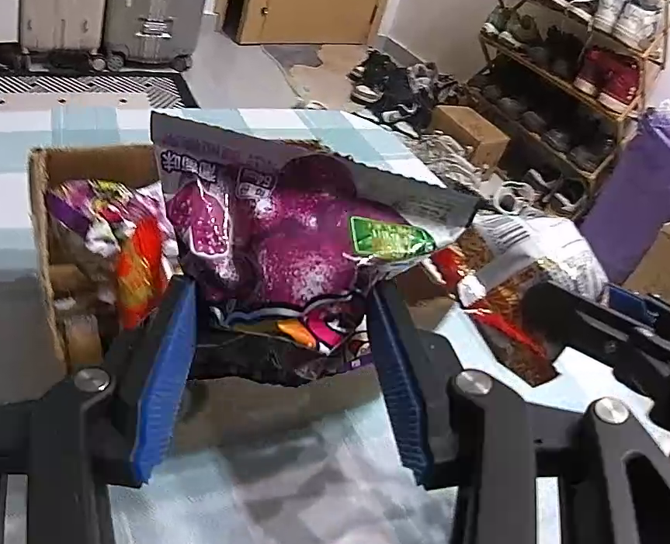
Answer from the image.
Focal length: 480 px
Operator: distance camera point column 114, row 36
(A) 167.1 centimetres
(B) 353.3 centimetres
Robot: A
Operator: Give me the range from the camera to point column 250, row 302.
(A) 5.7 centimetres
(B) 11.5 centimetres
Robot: B
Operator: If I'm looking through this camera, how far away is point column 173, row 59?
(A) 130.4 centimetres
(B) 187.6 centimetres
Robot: B
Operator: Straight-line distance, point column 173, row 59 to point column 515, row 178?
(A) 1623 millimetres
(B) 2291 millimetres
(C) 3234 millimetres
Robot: A
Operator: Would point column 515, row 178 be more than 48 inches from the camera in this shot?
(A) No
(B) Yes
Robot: B
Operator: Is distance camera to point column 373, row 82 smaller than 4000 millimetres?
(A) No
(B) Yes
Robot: B
